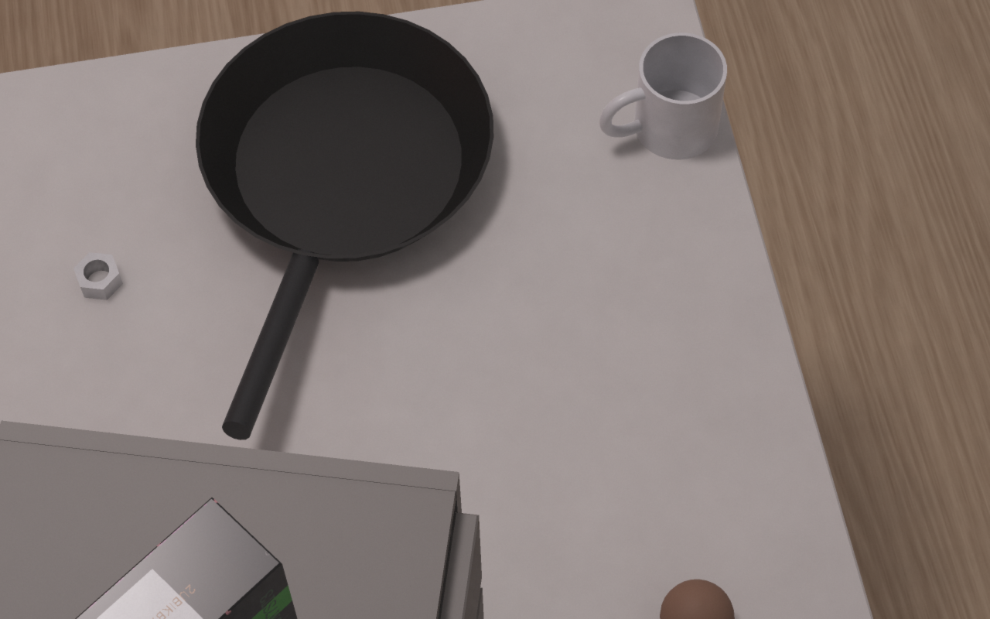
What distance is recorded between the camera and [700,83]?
65.11 inches

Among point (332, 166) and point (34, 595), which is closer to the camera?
point (34, 595)

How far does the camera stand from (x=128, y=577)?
0.744m

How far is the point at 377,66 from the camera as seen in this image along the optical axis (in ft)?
5.532

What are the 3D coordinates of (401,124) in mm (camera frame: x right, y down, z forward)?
(-77, -154, 1659)

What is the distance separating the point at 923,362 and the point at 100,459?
1768mm

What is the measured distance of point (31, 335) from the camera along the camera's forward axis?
157.0 cm

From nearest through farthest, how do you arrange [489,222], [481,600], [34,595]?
[34,595]
[481,600]
[489,222]

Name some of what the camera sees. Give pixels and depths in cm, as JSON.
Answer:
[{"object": "mug", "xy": [677, 80], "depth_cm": 166.0}, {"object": "nut", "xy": [93, 266], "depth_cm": 159.1}]

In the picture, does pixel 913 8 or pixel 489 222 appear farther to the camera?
pixel 913 8

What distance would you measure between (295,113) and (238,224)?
14.4 centimetres

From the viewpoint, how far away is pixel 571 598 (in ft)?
4.782

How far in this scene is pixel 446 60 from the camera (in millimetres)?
1652

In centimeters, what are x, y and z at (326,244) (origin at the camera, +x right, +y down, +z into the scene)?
(-13.5, -5.2, 160.3)

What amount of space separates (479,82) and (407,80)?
80 millimetres

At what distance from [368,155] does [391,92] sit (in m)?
0.066

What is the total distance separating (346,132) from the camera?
165.6 cm

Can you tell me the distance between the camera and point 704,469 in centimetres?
150.7
